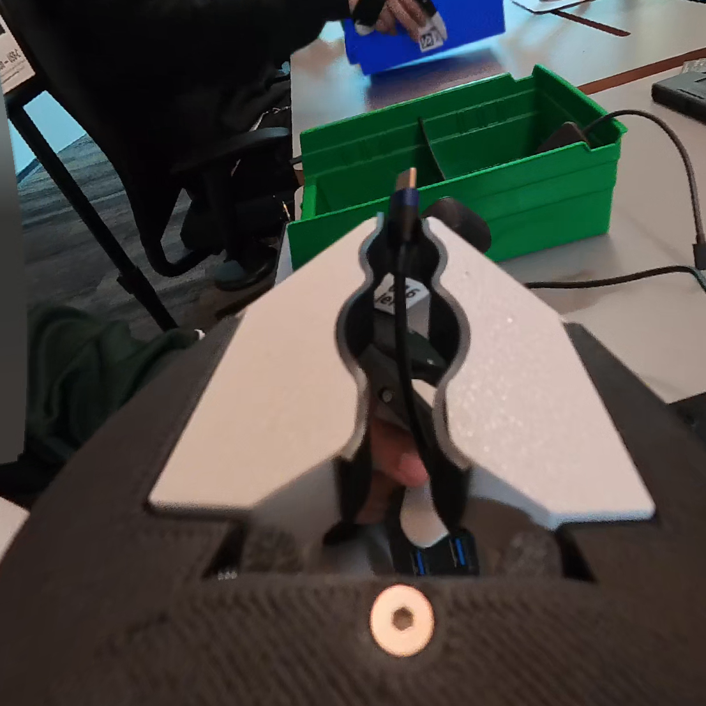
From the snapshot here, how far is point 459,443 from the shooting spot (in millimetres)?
74

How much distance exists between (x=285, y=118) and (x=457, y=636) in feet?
3.974

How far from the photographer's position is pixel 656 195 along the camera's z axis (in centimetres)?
44.7

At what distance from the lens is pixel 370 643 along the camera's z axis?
0.178 feet

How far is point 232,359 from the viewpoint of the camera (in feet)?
0.293

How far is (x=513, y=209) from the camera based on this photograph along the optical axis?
16.00 inches

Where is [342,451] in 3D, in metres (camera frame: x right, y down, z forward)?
(-0.001, 0.012, 0.074)

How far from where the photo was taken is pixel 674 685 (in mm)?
49

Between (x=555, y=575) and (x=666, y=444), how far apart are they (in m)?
0.026

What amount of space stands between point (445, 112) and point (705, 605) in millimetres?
569

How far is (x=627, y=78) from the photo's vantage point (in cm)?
65.0

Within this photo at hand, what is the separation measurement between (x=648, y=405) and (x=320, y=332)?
5.4cm

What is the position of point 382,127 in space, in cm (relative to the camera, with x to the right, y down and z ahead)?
(3.5, -25.9, 54.7)

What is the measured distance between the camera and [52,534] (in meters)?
0.070

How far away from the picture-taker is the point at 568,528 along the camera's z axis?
0.064 metres

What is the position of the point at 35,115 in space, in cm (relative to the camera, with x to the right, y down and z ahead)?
(-240.1, -186.4, 395.2)

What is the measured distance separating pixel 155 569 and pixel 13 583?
0.015m
